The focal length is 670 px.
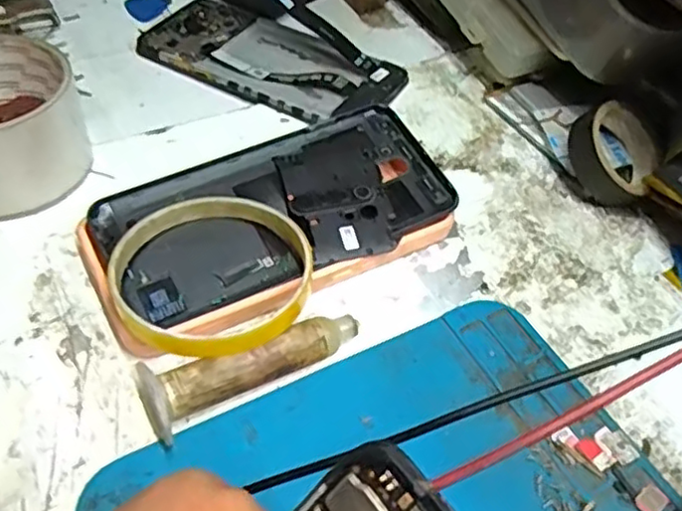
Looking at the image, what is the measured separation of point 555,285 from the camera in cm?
31.6

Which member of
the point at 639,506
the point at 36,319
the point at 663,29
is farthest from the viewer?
the point at 663,29

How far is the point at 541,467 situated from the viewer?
254 millimetres

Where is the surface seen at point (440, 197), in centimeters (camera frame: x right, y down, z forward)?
(4.9, -2.9, 33.0)

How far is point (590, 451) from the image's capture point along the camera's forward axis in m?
0.259

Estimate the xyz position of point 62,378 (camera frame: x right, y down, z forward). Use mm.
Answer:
(-111, 49, 265)

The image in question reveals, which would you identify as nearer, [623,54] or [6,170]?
[6,170]

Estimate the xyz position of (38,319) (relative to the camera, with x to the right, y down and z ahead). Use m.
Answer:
(-0.127, 0.027, 0.280)

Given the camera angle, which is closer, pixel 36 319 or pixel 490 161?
pixel 36 319

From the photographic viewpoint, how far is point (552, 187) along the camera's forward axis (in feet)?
1.181

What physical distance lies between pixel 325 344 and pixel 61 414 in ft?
0.344

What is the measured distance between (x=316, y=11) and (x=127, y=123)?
0.174m

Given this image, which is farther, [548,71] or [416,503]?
[548,71]

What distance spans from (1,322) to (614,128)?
315 millimetres

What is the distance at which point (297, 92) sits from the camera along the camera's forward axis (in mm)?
387

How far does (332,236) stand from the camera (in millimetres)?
303

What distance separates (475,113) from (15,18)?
0.293 meters

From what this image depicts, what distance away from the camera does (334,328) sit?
0.274 metres

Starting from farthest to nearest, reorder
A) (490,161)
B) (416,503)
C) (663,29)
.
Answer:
(490,161) > (663,29) > (416,503)

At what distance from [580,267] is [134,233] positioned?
0.687ft

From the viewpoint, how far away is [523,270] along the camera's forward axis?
32.0cm

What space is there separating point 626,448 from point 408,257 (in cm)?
12.4

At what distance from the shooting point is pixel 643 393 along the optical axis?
0.281 meters
